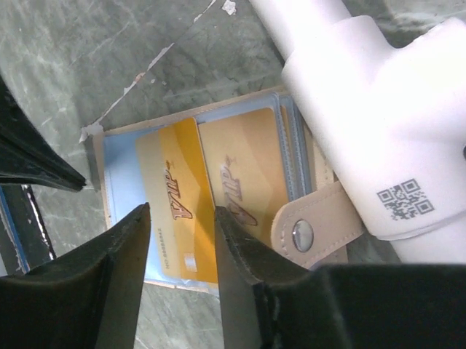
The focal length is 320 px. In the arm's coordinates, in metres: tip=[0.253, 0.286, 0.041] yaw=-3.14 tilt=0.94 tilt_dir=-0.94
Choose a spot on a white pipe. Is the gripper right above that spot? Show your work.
White pipe: pixel (396, 105)
Going straight down, the gripper lands at: (216, 201)
Gap right in the picture ≈ 0.083 m
Gap up in the picture ≈ 0.047 m
Picture right, in the arm's axes = (cos(yaw), sin(yaw)) = (cos(-3.14), sin(-3.14)) = (-1.000, -0.002)
Picture up, in the arm's axes = (-sin(yaw), cos(yaw)) = (0.002, -1.000)
Move = gap right * picture right + gap up * picture up = 0.083 * (-1.000, -0.002) + 0.047 * (0.002, -1.000) = (-0.083, -0.047) m
New position = tip + move = (0.253, 0.286) + (-0.083, -0.047) = (0.170, 0.239) m
Distance to move = sqrt((-0.083)^2 + (-0.047)^2) = 0.095 m
Lined up (within 0.02 m)? 0.095 >= 0.02, so no
